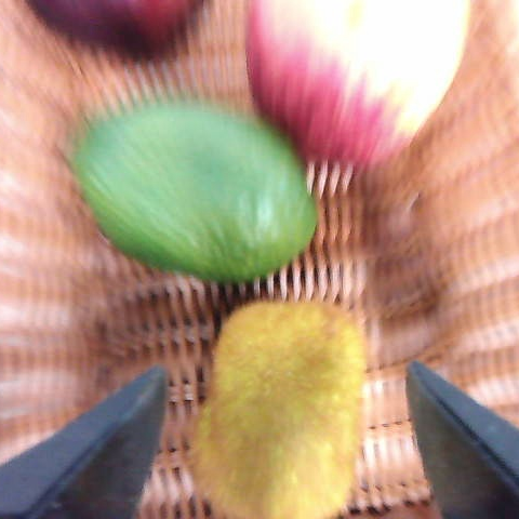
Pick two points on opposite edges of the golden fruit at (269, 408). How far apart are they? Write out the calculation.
Real span ≈ 4.9 cm
Edges: (202, 405), (362, 413)
Apparent span = sqrt((362 - 202)^2 + (413 - 405)^2) = 160 px
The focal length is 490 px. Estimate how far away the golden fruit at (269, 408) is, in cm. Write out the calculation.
Depth = focal length * real span / apparent span = 490 * 4.9 / 160 = 15.0 cm
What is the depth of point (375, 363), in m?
0.193
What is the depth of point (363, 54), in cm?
14.6
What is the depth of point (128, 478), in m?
0.100
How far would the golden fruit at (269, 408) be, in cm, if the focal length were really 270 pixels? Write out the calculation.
Depth = focal length * real span / apparent span = 270 * 4.9 / 160 = 8.3 cm
